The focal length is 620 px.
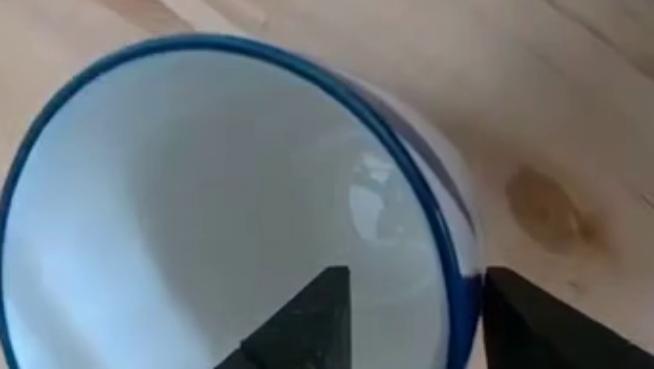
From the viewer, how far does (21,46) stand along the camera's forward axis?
0.778 ft

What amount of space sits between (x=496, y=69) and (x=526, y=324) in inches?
4.54

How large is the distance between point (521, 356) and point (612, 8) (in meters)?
0.124

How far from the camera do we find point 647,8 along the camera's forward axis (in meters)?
0.165

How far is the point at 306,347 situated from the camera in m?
0.074

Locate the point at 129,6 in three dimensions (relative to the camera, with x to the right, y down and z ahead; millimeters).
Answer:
(-68, -62, 220)

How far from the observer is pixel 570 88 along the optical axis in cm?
17.4

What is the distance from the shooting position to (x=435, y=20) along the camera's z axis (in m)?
0.185

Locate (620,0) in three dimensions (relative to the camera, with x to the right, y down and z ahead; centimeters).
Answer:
(8.1, -5.1, 16.7)

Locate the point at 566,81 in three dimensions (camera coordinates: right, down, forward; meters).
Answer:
(0.069, -0.029, 0.174)

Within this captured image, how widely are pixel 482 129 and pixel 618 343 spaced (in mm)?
115

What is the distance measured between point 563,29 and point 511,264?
7.0 centimetres

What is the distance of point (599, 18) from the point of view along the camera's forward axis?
16.9cm

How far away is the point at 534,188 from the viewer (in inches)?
7.08

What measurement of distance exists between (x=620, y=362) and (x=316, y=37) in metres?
0.150

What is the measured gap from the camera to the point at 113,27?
0.731ft

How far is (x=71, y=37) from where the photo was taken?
0.753 feet

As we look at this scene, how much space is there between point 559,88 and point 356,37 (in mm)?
63
